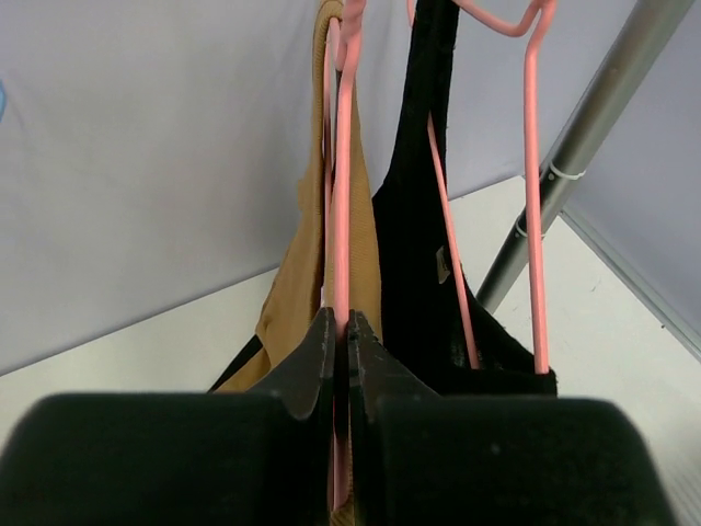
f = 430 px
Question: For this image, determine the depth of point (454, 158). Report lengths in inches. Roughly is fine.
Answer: Somewhere near 23 inches.

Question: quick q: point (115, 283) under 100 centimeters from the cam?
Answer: yes

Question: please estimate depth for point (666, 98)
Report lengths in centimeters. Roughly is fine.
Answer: It's roughly 54 centimeters from the lens.

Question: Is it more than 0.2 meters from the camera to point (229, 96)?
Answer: yes

